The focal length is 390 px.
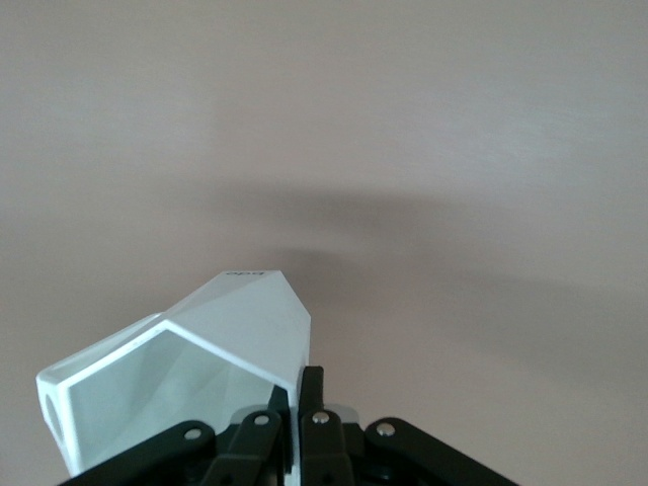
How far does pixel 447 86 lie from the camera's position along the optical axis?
0.314m

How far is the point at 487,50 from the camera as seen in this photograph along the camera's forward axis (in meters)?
0.301

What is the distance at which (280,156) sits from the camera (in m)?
0.364

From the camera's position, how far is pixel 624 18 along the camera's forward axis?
275 mm

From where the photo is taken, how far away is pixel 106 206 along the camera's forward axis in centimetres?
42.7

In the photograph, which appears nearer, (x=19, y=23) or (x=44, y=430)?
(x=19, y=23)

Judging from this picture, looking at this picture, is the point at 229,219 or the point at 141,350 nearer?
the point at 141,350

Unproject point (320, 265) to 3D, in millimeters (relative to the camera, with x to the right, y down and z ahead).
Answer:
(-6, 20, 376)

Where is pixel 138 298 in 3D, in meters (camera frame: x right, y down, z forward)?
(-0.213, 0.061, 0.440)

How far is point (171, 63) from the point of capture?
0.373m

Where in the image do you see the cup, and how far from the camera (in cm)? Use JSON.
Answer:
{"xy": [192, 380], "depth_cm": 18.5}

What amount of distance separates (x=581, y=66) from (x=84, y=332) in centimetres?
57.0

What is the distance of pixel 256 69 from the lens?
1.157 feet

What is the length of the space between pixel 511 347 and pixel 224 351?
0.291 meters

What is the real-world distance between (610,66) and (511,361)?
246mm

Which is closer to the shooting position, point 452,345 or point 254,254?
point 452,345

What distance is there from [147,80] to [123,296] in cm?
23.6

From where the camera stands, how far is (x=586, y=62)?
0.938 ft
